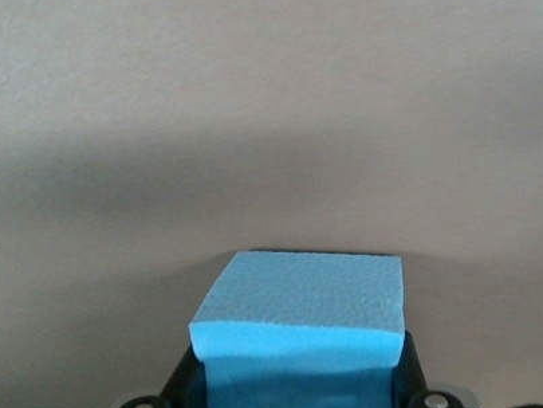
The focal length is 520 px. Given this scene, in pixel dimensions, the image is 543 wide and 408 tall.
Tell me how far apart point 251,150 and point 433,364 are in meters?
0.107

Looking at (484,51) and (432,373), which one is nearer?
(484,51)

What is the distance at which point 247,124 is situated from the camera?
18.6 centimetres

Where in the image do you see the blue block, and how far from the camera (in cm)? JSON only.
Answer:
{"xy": [298, 354], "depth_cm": 13.9}

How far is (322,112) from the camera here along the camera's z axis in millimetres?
180

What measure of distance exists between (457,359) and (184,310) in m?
0.107

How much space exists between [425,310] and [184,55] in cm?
12.8

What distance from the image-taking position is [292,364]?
0.140m

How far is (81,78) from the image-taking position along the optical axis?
7.53 inches

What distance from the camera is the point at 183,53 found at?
7.23 inches

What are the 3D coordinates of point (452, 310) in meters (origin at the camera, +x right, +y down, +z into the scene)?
(0.068, 0.040, 0.191)

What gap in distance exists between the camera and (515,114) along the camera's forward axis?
16.9 cm

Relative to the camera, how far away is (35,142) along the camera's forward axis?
200mm

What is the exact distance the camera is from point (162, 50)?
18.4 cm

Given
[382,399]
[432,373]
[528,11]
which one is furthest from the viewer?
[432,373]

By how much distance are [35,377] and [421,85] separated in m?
0.188

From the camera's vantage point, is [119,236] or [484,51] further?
[119,236]

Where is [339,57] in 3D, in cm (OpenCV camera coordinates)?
(2.4, -5.1, 17.5)
